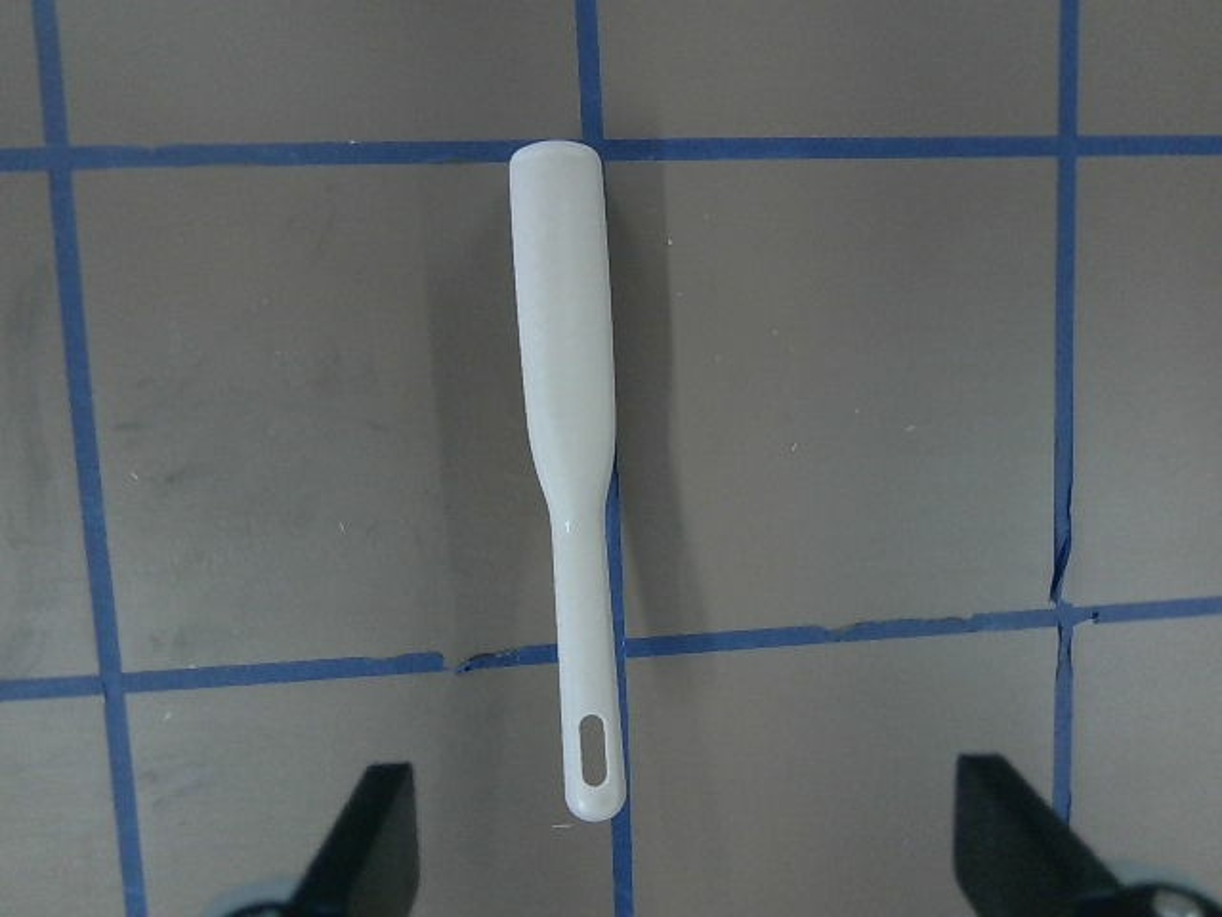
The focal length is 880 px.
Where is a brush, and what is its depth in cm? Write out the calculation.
Pixel: (573, 476)
Opposite edges: (554, 142), (592, 823)
Apparent span = √((592 - 554)² + (823 - 142)²) = 682 px
Physical span ≈ 27.6 cm
Distance = focal length × physical span / apparent span = 880 × 27.6 / 682 = 35.6 cm
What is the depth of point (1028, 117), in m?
0.432
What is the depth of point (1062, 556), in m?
0.459
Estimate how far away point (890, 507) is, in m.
0.446
